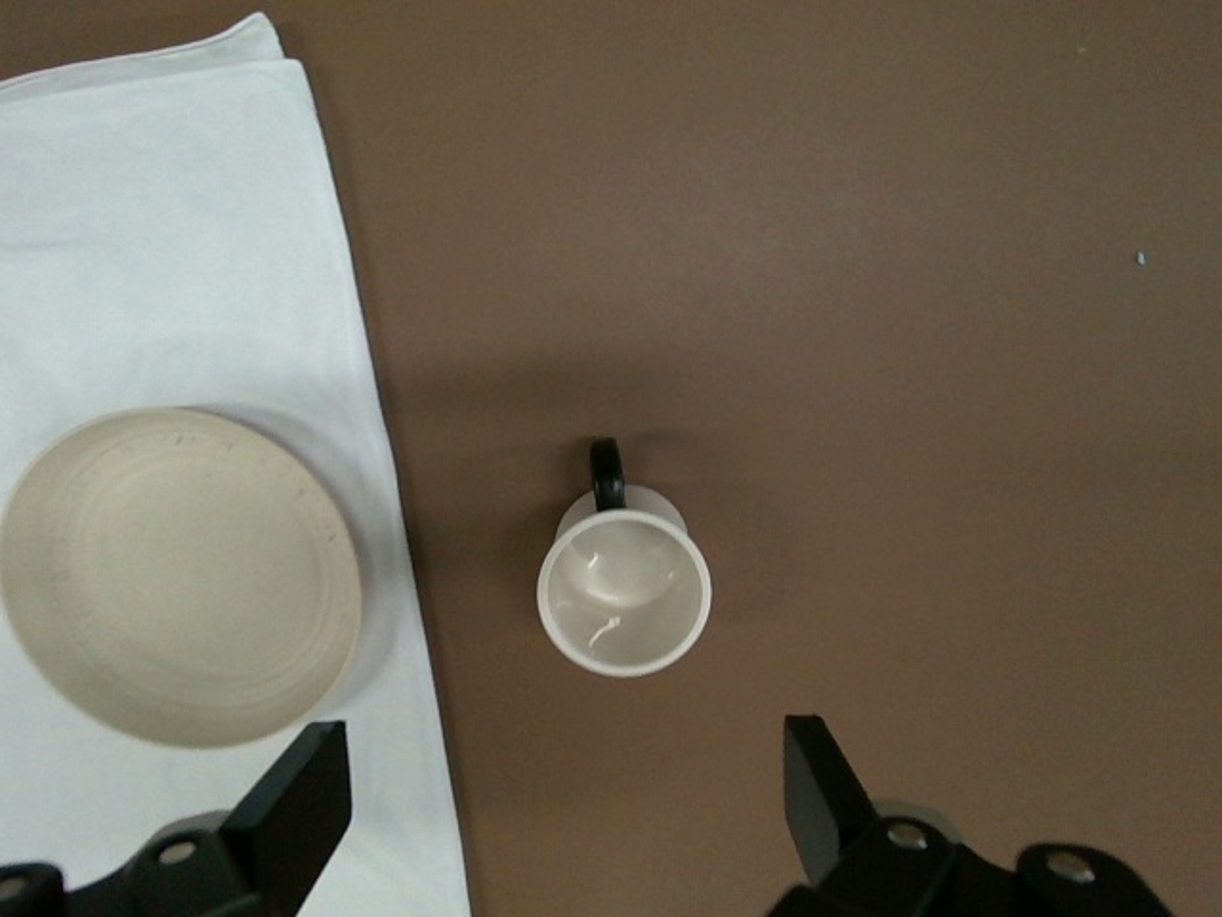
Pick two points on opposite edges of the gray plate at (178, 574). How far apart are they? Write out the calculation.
True size: about 22.8 cm
Edge pixels: (181, 407), (181, 747)
Size in the image = 747 - 407 = 340 px
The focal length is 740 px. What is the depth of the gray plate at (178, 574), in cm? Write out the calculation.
Distance from the camera = focal length * true size / size in the image = 740 * 22.8 / 340 = 49.6 cm
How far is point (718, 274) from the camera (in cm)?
45.6
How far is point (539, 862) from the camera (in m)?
0.54
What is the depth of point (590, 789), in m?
0.53
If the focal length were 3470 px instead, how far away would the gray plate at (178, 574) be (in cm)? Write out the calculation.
Distance from the camera = focal length * true size / size in the image = 3470 * 22.8 / 340 = 232.7 cm
